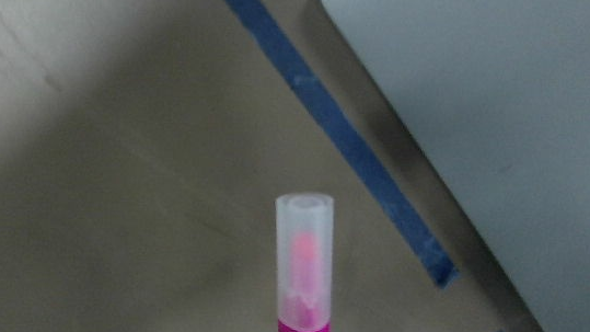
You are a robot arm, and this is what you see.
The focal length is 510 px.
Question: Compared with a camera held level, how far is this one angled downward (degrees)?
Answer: 76°

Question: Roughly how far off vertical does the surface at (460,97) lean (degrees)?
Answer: 87°

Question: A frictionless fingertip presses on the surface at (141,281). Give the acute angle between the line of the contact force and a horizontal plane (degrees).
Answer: 90°

